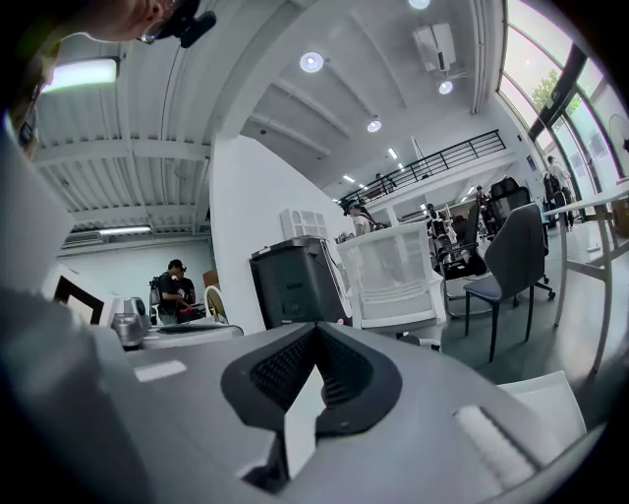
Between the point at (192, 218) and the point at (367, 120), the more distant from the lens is the point at (367, 120).
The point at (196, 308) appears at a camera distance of 1.67 m.
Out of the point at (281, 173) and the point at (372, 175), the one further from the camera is the point at (372, 175).
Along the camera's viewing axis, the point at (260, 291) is 1.16 m out.
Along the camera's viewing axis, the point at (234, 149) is 1.24 m out.
